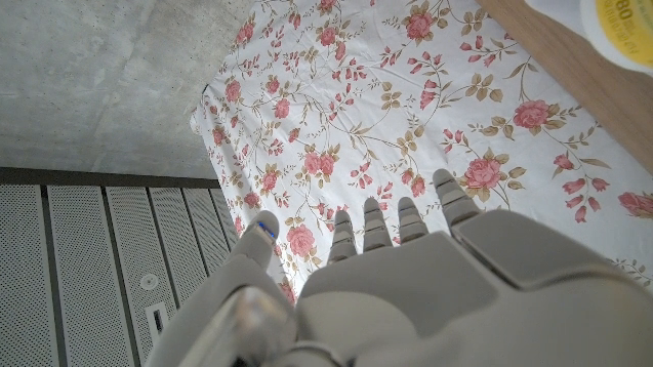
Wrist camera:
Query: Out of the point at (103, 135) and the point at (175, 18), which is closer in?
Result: The point at (175, 18).
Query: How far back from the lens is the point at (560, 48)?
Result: About 35.2 cm.
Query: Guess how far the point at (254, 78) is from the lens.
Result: About 80.8 cm.
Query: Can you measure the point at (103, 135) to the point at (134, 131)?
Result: About 12.0 cm.
